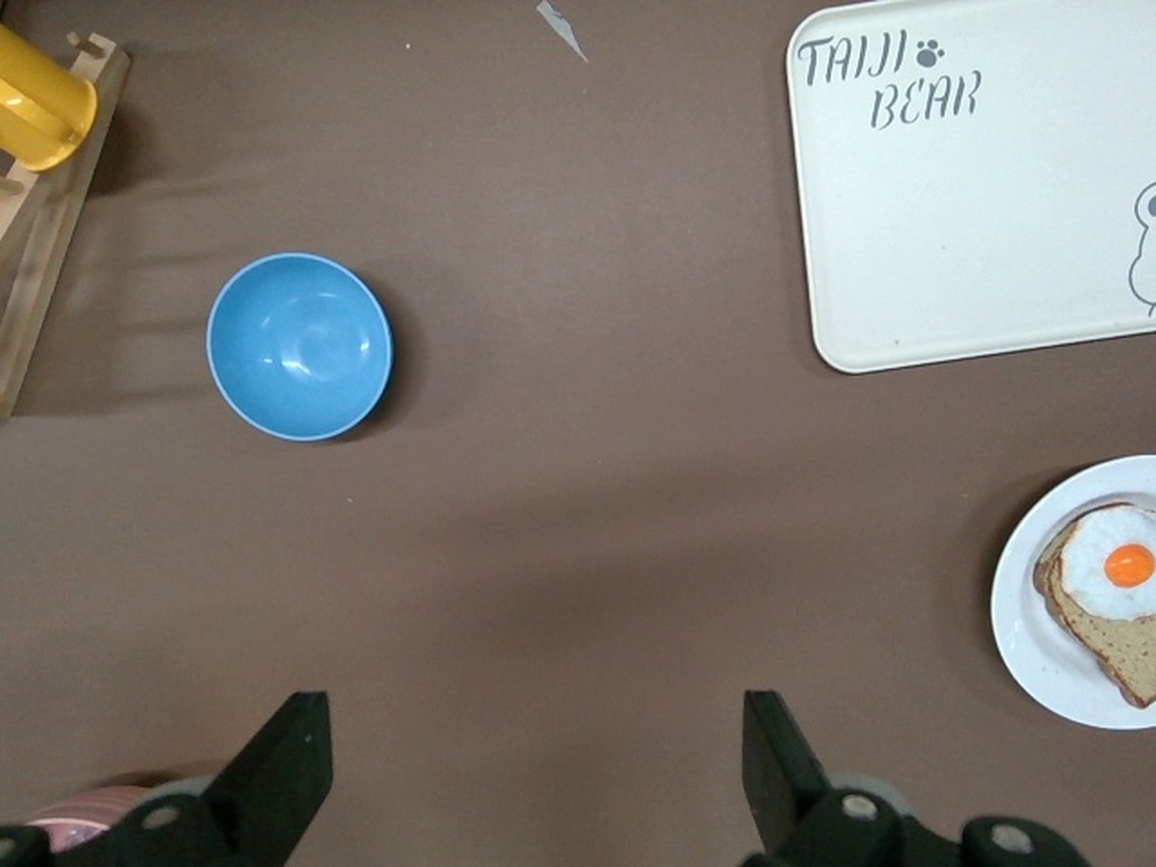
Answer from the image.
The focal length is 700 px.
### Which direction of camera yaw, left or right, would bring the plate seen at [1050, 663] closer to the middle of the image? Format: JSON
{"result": "right"}

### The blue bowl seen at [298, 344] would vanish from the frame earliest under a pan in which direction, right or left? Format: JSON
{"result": "right"}

